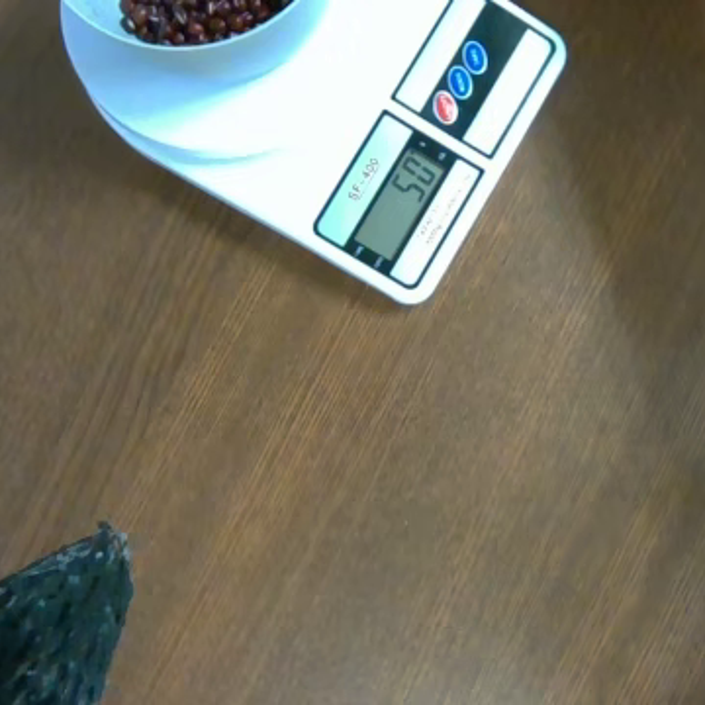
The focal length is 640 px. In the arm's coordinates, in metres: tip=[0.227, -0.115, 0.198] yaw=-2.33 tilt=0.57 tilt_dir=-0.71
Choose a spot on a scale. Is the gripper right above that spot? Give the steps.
Scale: pixel (353, 147)
Where the gripper would land: (446, 473)
Error right in the image ≈ -0.044 m
Error up in the image ≈ 0.150 m
Image right, in the arm's axes = (cos(yaw), sin(yaw)) = (cos(-2.33), sin(-2.33)) = (-0.688, -0.725)
Image up, in the arm's axes = (-sin(yaw), cos(yaw)) = (0.725, -0.688)
Move = error right × image right + error up × image up = -0.044 × (-0.688, -0.725) + 0.150 × (0.725, -0.688) = (0.139, -0.071) m
Goal = tip + move = (0.227, -0.115) + (0.139, -0.071) = (0.366, -0.186) m
Distance to move = √(0.139² + (-0.071)²) = 0.156 m
Lined up (within 0.02 m)? 0.156 ≥ 0.02, so no
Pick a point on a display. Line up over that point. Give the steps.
Display: pixel (406, 194)
Where the gripper would land: (446, 473)
Error right in the image ≈ -0.019 m
Error up in the image ≈ 0.129 m
Image right, in the arm's axes = (cos(yaw), sin(yaw)) = (cos(-2.33), sin(-2.33)) = (-0.688, -0.725)
Image up, in the arm's axes = (-sin(yaw), cos(yaw)) = (0.725, -0.688)
Move = error right × image right + error up × image up = -0.019 × (-0.688, -0.725) + 0.129 × (0.725, -0.688) = (0.107, -0.075) m
Goal = tip + move = (0.227, -0.115) + (0.107, -0.075) = (0.334, -0.190) m
Distance to move = √(0.107² + (-0.075)²) = 0.131 m
Lined up already (within 0.02 m)? 0.131 ≥ 0.02, so no
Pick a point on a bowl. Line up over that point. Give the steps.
Bowl: pixel (253, 51)
Where the gripper would land: (446, 473)
Error right in the image ≈ -0.078 m
Error up in the image ≈ 0.169 m
Image right, in the arm's axes = (cos(yaw), sin(yaw)) = (cos(-2.33), sin(-2.33)) = (-0.688, -0.725)
Image up, in the arm's axes = (-sin(yaw), cos(yaw)) = (0.725, -0.688)
Move = error right × image right + error up × image up = -0.078 × (-0.688, -0.725) + 0.169 × (0.725, -0.688) = (0.176, -0.060) m
Goal = tip + move = (0.227, -0.115) + (0.176, -0.060) = (0.403, -0.175) m
Distance to move = √(0.176² + (-0.060)²) = 0.186 m
Lined up already (within 0.02 m)? 0.186 ≥ 0.02, so no
